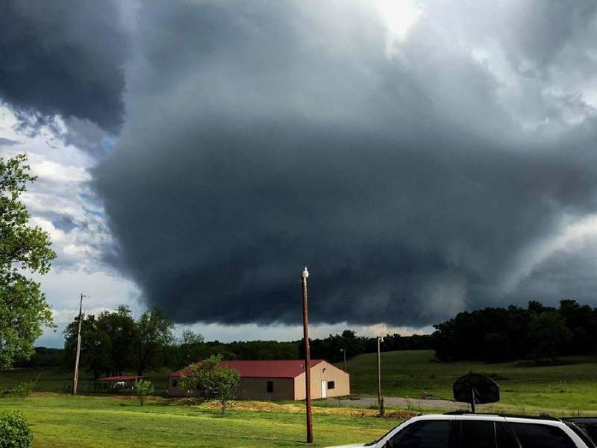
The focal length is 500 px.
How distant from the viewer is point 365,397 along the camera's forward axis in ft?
249

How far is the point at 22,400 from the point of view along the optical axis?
197 ft

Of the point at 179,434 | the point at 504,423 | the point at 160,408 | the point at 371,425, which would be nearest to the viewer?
the point at 504,423

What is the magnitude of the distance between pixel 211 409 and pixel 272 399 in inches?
701

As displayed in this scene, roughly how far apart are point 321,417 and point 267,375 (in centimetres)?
3385

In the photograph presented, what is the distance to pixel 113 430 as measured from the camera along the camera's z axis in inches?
1120

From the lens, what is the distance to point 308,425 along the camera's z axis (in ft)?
82.0

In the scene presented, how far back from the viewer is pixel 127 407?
56.5 meters

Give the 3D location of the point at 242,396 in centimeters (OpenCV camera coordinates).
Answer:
(-857, 2617, 7656)

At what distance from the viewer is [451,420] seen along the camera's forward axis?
8.96 meters

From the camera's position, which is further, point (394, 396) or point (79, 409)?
point (394, 396)

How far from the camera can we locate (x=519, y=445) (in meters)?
8.53

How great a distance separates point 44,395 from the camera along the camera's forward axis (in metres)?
72.3

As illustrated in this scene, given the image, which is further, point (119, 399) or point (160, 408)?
point (119, 399)

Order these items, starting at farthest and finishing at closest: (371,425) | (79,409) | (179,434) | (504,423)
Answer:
(79,409) > (371,425) > (179,434) > (504,423)

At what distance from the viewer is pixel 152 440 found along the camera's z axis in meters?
23.4

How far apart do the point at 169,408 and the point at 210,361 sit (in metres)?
8.13

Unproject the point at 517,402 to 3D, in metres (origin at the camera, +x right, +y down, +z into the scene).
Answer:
(26.63, 21.64, 61.19)

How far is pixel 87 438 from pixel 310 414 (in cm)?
1062

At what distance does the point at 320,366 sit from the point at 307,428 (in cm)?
5562

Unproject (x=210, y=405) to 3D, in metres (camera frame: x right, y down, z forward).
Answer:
(-11.18, 23.08, 64.19)

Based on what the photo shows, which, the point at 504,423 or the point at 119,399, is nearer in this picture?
the point at 504,423

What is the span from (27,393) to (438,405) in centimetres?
4445
